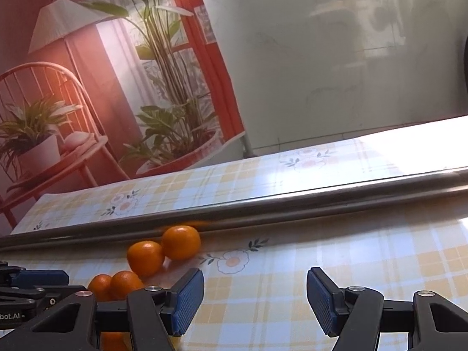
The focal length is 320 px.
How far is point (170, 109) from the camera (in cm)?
103.2
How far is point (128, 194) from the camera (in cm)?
47.4
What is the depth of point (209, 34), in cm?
101.4
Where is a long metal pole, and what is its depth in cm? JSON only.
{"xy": [366, 195], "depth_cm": 28.3}
